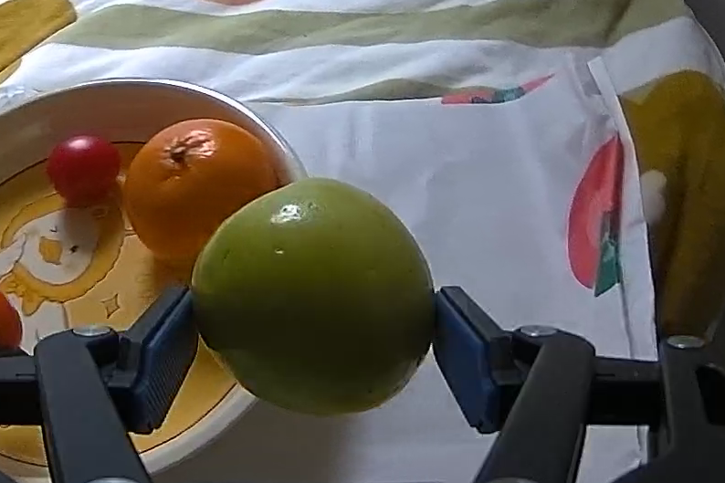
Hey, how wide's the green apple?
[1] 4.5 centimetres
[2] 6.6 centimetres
1
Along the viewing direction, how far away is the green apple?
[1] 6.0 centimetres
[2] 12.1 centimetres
2
